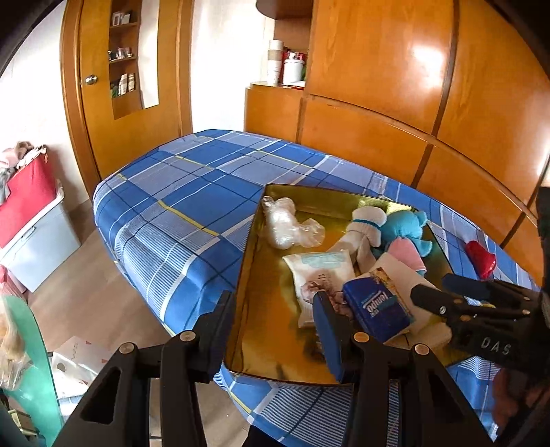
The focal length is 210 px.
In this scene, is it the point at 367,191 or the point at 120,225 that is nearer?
the point at 120,225

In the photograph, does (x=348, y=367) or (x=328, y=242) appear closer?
(x=348, y=367)

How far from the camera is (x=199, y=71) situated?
3.803 ft

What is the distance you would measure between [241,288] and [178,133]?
1774 mm

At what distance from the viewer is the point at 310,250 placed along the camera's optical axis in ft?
0.936

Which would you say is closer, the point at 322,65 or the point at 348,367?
the point at 348,367

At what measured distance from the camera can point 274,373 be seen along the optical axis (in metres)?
0.171

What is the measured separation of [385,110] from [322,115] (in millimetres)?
186

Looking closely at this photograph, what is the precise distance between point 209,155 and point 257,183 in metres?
0.193

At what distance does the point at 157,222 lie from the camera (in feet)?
0.995

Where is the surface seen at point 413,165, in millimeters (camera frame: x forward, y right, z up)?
(454, 378, 202)

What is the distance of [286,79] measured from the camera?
27.16 inches

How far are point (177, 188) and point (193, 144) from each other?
0.267 meters

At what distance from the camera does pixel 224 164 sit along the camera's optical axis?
0.464 m

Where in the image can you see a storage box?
[38, 241]

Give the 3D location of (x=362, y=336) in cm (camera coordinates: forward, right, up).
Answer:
(7.5, 3.6, -4.0)

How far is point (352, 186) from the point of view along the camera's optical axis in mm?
434

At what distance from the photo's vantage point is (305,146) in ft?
2.035
